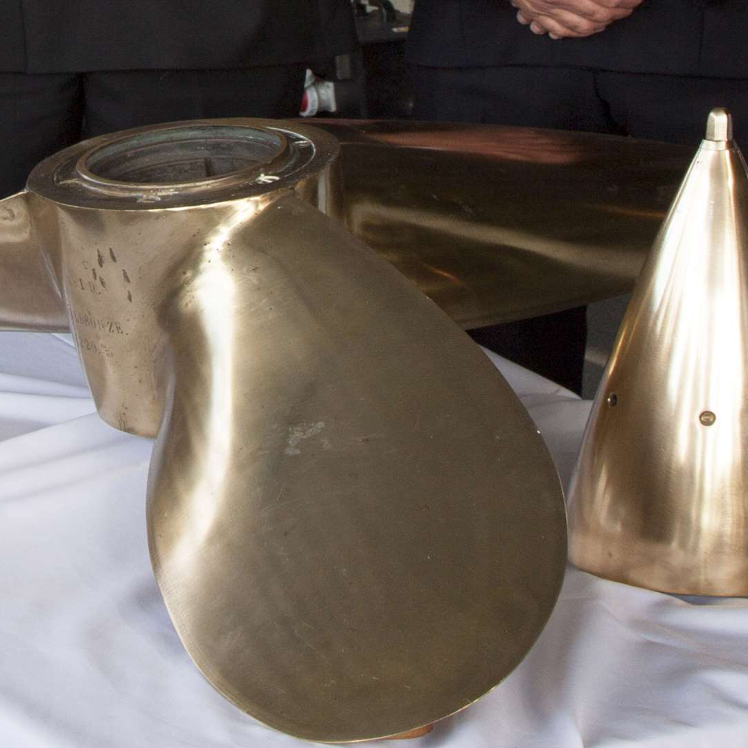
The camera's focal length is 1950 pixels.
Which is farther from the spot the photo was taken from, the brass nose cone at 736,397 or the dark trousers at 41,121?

the dark trousers

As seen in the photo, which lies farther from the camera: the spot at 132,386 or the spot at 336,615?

the spot at 132,386

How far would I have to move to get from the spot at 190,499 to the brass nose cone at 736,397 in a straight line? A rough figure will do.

about 0.4 m

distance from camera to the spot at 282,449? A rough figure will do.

about 1.3 m

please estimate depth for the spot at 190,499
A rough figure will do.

about 1.3 m

